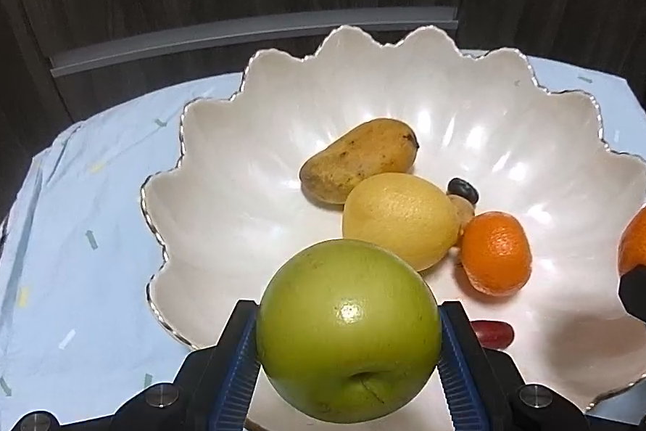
Operator: I'd like the distance from the camera to the white scalloped bowl. Answer in cm. Leave out the unit.
Robot: 25.2
Operator: How far should the jaws open to grab the green apple (cm)? Leave out the unit.
Robot: 4.4
Operator: Depth reading at the light blue cloth (cm)? Leave out the unit.
Robot: 21.5
Operator: how far is it the white scalloped bowl at pixel (230, 214) to the light blue cloth at pixel (72, 342)
Answer in cm. Leave out the unit.
Robot: 12.4
